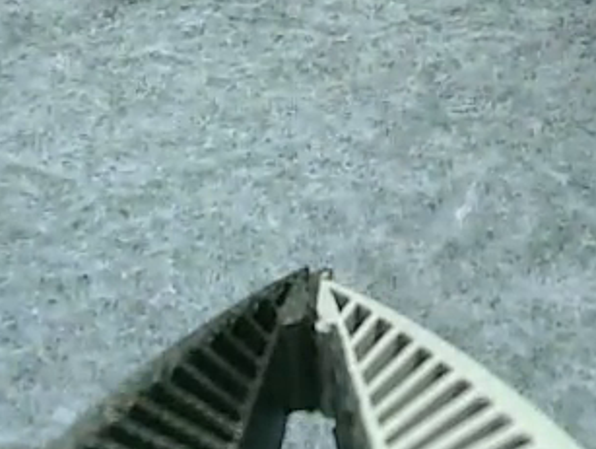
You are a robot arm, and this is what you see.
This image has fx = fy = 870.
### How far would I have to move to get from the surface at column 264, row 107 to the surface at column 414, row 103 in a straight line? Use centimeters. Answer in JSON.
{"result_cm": 3.2}

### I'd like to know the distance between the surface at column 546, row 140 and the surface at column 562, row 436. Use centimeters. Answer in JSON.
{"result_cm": 9.6}

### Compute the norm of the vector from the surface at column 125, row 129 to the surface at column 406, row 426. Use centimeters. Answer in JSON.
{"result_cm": 10.9}

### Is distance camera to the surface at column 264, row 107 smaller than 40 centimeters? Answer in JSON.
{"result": true}

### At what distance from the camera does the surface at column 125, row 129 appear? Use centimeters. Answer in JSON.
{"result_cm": 18.8}

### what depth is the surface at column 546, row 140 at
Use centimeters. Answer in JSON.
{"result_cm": 17.9}

